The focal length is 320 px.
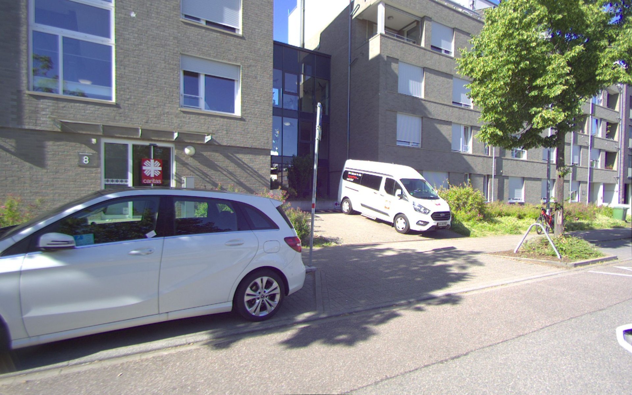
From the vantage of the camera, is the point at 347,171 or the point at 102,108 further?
the point at 347,171

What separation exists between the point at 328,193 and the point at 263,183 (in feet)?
32.6

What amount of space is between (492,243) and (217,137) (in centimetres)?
981

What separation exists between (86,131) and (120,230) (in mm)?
8267

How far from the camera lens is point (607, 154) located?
33676 mm

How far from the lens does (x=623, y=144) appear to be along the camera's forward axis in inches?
1320

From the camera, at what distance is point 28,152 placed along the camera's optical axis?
9007 millimetres

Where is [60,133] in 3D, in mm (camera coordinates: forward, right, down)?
(9329, -7418, -1831)

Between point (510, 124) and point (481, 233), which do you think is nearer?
point (510, 124)

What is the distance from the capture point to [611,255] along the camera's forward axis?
909 centimetres

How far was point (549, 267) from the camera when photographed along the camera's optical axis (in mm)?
7392

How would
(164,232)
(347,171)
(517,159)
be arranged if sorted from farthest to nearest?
1. (517,159)
2. (347,171)
3. (164,232)

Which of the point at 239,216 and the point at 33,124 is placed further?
the point at 33,124

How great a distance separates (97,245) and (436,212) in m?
10.3

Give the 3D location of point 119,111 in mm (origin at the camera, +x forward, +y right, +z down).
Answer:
(9980, -6114, -2605)

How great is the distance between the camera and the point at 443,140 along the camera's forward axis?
803 inches

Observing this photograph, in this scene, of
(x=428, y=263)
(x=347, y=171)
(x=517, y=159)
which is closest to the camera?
(x=428, y=263)

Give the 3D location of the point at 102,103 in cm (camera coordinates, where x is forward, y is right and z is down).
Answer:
(974, -649, -279)

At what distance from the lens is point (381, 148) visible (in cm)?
1782

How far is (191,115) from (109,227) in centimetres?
878

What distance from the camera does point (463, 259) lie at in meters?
7.80

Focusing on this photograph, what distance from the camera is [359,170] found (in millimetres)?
13760

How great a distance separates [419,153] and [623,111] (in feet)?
97.0
